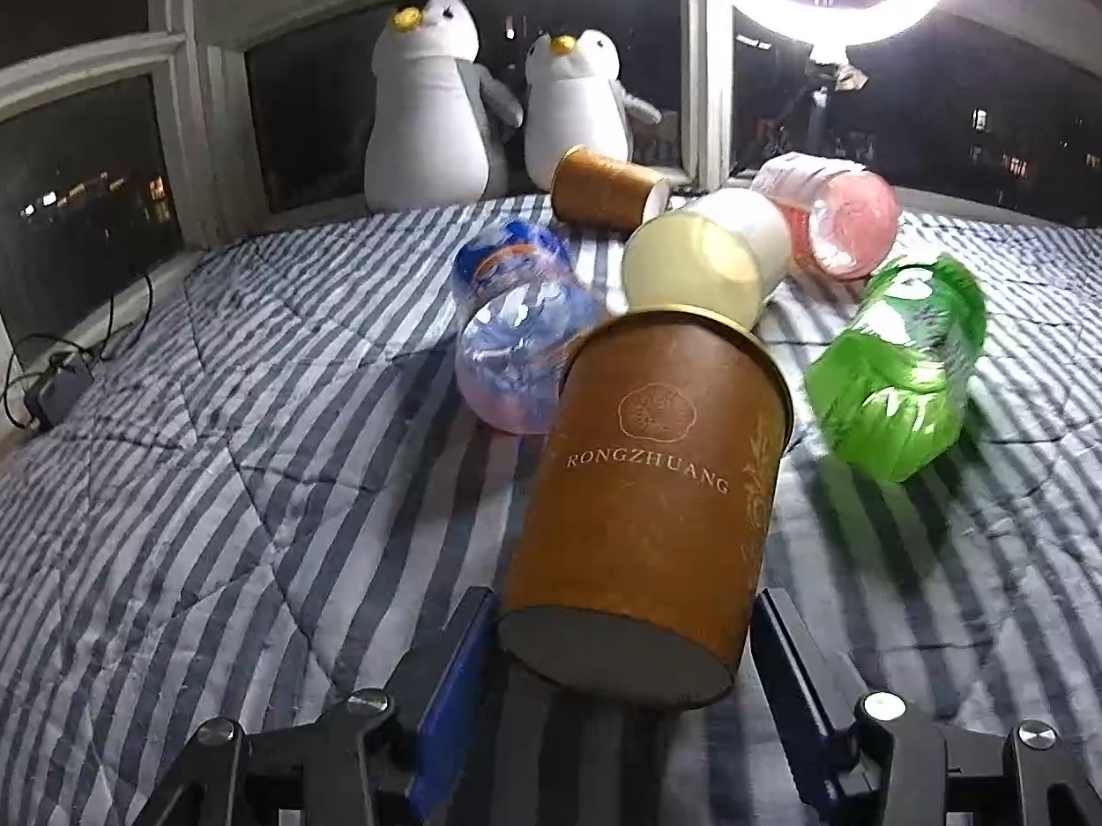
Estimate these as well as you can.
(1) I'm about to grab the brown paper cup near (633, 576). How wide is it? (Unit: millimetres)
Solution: About 50 millimetres.
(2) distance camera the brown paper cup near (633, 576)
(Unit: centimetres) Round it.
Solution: I'd estimate 9 centimetres.
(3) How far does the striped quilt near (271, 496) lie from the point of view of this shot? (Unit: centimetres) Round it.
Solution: 20 centimetres from the camera.
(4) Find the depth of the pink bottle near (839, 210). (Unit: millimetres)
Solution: I'd estimate 327 millimetres.
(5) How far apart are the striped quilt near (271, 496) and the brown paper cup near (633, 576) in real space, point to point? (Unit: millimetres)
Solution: Roughly 184 millimetres in a straight line.
